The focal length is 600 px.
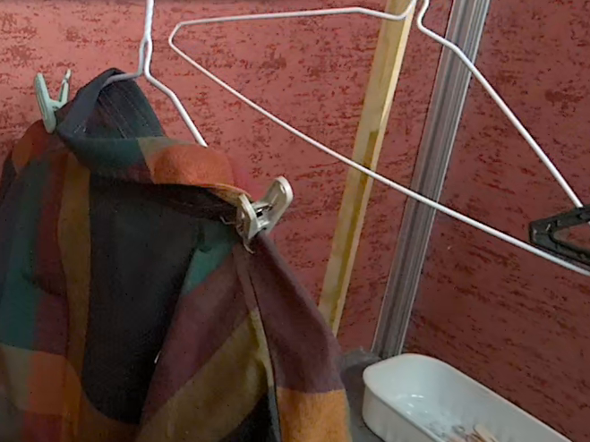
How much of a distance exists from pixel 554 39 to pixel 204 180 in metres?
0.759

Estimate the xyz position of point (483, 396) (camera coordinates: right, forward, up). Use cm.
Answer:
(23.7, 99.2, -22.4)

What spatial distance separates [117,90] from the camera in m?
0.439

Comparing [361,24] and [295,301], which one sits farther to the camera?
[361,24]

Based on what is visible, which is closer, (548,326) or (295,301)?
(295,301)

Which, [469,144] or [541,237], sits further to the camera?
[469,144]

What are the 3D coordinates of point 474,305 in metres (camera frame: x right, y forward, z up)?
(0.248, 1.080, -0.116)

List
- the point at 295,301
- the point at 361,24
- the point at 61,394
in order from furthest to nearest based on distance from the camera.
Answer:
the point at 361,24 → the point at 61,394 → the point at 295,301

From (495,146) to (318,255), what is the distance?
295 mm

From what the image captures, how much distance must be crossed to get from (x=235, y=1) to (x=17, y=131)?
290 millimetres

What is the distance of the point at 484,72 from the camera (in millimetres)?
1018

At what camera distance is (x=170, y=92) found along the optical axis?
0.633 meters

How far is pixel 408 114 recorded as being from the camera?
1013 mm

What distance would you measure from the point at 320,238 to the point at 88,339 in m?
0.548

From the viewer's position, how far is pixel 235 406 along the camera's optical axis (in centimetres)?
32.7

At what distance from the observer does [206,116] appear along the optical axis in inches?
28.04

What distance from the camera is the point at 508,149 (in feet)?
3.328

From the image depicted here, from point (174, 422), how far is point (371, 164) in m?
0.403

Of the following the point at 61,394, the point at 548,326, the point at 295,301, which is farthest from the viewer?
the point at 548,326

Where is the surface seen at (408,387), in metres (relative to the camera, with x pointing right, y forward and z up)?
(0.146, 1.011, -0.226)

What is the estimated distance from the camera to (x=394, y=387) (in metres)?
0.994

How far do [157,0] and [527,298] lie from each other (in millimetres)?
686

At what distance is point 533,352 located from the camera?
3.392 feet
